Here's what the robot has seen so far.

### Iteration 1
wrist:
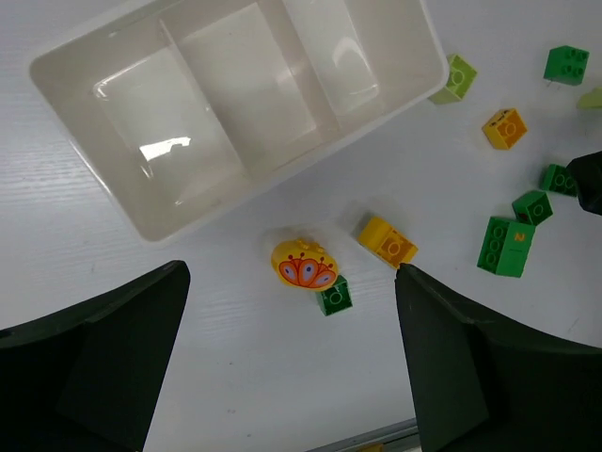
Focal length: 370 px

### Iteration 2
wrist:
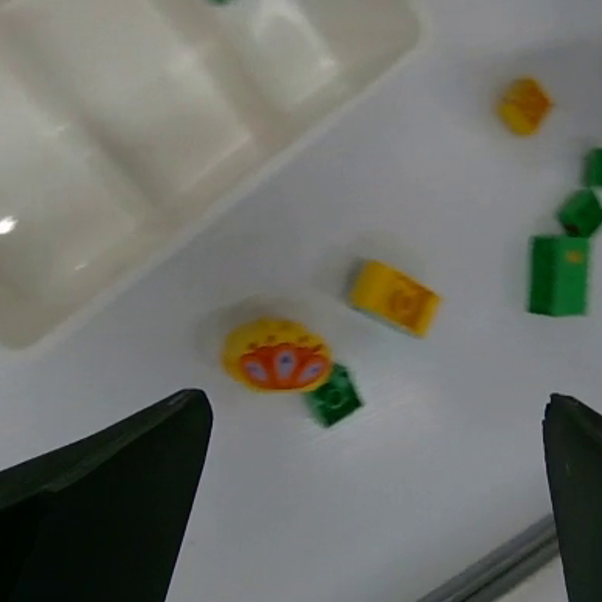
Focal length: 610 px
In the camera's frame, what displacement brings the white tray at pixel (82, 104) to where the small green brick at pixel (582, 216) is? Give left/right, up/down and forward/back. 12.7 inches to the right, 1.0 inches down, 7.0 inches forward
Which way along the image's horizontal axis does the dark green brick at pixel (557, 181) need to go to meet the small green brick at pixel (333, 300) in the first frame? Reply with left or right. left
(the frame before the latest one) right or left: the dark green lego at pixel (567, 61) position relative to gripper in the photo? right
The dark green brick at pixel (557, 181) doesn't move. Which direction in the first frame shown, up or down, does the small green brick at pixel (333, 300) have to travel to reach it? up
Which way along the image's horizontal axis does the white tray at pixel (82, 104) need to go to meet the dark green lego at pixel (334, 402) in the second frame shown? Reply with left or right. right
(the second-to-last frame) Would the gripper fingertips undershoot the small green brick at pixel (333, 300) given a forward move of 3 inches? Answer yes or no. yes
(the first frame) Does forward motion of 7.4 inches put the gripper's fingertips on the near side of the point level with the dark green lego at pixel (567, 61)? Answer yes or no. yes
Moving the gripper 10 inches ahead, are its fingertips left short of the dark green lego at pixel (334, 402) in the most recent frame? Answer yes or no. no
